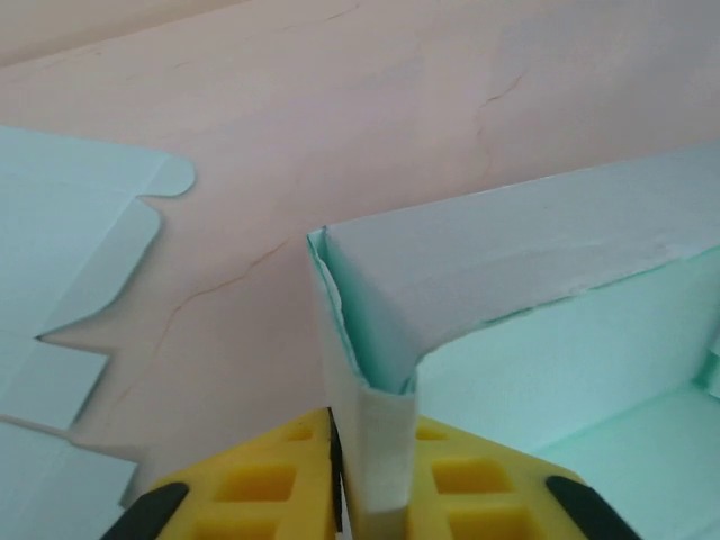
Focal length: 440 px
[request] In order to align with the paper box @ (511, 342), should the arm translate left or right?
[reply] Right
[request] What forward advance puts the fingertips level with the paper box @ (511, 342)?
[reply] 4.2 cm
